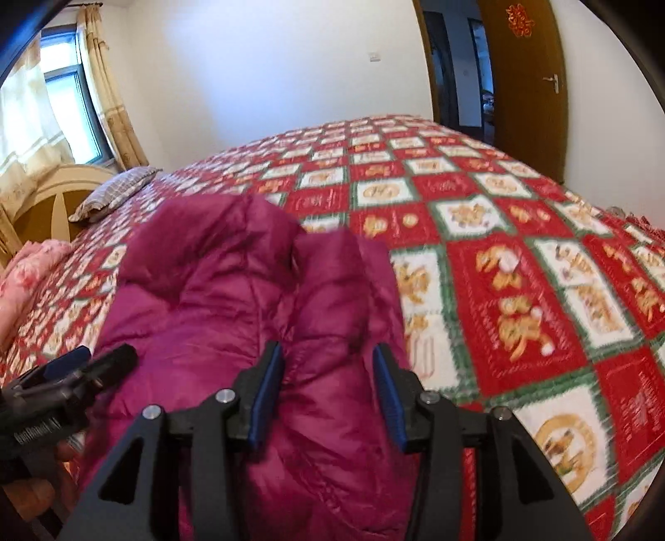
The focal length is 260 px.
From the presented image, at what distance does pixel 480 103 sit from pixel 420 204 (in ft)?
14.255

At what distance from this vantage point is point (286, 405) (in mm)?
90

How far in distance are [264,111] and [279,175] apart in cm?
178.5

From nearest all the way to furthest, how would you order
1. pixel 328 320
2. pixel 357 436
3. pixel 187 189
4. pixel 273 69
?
1. pixel 357 436
2. pixel 328 320
3. pixel 187 189
4. pixel 273 69

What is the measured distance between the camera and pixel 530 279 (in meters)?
0.164

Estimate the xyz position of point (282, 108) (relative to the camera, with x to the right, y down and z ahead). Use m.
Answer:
(-0.352, -1.451, 1.725)

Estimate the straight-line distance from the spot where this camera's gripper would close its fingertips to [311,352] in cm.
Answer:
2.5

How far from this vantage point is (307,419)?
8.4cm

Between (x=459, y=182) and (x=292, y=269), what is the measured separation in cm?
30.7

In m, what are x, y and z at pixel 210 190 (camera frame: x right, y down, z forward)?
(-0.283, -0.232, 0.556)

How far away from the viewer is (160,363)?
0.354 ft

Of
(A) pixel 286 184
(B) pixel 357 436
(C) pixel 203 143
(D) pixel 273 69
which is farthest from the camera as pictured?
(C) pixel 203 143

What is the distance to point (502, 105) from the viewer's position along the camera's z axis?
5.085 ft

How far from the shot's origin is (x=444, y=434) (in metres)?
0.055

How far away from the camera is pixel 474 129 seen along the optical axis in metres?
2.954

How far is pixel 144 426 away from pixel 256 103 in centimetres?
229.8

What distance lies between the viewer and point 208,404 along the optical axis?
0.218 feet

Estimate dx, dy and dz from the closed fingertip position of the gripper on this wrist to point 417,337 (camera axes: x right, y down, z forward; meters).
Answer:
(0.060, -0.001, 0.030)

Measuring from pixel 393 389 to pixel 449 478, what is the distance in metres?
0.039

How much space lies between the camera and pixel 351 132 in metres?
0.739

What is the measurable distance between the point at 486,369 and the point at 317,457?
11.5 cm

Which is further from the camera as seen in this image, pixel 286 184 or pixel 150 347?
pixel 286 184

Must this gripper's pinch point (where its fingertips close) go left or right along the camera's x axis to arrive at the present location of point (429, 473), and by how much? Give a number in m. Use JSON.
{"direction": "right", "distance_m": 0.023}

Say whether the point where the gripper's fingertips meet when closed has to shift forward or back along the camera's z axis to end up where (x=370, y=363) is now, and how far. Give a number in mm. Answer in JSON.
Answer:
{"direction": "back", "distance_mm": 19}

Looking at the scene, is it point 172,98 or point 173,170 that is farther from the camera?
point 173,170

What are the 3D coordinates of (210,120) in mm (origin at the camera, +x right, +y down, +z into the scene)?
(-993, -1433, 1729)

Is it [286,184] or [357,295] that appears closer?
[357,295]
